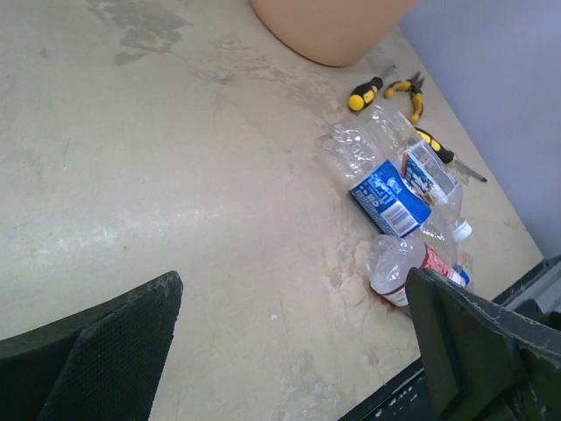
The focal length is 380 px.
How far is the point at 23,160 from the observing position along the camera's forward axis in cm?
28.7

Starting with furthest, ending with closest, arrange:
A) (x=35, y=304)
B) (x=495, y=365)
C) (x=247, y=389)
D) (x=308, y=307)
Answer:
(x=308, y=307)
(x=247, y=389)
(x=35, y=304)
(x=495, y=365)

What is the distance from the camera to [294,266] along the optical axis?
1.159 feet

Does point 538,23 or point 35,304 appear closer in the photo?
point 35,304

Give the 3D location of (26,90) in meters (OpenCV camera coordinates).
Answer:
(-0.195, -0.093, 0.313)

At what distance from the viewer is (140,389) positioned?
4.47 inches

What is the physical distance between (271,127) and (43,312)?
0.894ft

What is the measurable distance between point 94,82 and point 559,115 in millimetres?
685

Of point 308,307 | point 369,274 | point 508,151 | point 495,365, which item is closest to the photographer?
point 495,365

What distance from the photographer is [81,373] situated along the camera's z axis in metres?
0.09

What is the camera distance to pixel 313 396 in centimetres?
30.2

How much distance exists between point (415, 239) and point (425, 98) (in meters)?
0.39

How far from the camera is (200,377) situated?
0.27 metres

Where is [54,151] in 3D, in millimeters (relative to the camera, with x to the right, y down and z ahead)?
(-168, -44, 300)

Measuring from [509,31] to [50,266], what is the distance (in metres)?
0.76

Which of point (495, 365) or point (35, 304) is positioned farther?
point (35, 304)

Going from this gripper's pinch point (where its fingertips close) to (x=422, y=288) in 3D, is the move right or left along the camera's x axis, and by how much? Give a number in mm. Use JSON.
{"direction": "right", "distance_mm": 41}

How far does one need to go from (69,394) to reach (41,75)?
32.0 cm

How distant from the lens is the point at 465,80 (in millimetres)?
712

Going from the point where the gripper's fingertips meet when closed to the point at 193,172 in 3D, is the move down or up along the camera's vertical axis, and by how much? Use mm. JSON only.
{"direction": "up", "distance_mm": 59}

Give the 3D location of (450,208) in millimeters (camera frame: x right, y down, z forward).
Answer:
(198, -3, 421)

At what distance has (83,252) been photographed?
0.28 m

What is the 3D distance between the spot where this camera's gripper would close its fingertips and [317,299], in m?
0.21

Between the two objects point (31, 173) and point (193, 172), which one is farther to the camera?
point (193, 172)

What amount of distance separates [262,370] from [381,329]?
0.443 feet

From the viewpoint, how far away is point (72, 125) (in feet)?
1.04

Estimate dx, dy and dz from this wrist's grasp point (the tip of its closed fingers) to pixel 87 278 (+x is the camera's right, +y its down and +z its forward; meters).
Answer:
(-0.138, 0.021, 0.121)
